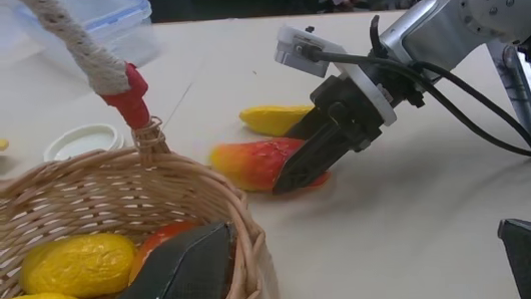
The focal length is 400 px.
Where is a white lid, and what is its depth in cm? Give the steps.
Position in the image: (85, 138)
Endpoints: (46, 148), (120, 133)
Span in pixels = sqrt((120 - 46)**2 + (148 - 133)**2) = 76 px
Actual span ~ 8.5 cm
Distance = focal length * actual span / span in pixels = 400 * 8.5 / 76 = 44.7 cm
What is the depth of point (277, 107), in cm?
42.5
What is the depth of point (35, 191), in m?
0.270
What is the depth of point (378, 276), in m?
0.298
